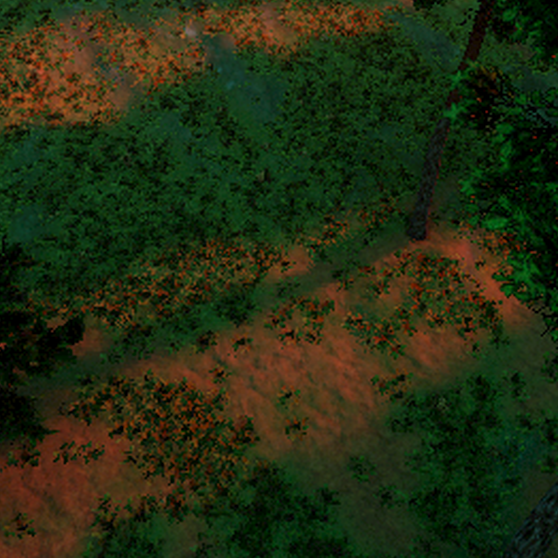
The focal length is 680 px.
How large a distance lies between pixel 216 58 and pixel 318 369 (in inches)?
658

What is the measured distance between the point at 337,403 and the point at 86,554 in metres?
8.49

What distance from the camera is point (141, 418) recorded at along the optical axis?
2251 cm

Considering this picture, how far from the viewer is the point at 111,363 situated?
78.1 feet

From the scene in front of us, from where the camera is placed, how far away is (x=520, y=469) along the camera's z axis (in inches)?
864

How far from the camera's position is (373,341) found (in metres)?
24.6

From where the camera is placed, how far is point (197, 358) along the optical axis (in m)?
24.3

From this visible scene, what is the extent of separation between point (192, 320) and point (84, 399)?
446 centimetres

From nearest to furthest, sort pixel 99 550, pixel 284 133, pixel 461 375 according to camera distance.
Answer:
pixel 99 550 < pixel 461 375 < pixel 284 133

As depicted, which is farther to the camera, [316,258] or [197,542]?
[316,258]

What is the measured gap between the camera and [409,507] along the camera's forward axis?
2097 centimetres

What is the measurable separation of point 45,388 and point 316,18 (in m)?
23.0

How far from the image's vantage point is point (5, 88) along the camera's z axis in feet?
95.8

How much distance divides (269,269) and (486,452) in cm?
1031

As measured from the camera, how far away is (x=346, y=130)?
30.6 m

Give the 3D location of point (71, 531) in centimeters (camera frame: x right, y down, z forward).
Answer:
(-538, 654, 1963)

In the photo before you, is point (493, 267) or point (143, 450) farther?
point (493, 267)

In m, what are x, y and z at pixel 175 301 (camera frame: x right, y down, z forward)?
(-3.65, 0.67, 25.60)

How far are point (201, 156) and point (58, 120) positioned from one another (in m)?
6.13

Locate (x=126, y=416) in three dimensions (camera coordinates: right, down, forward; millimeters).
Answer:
(-4650, 4154, 22600)

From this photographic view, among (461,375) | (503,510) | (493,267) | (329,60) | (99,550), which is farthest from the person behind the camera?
(329,60)

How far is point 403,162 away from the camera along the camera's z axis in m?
30.4
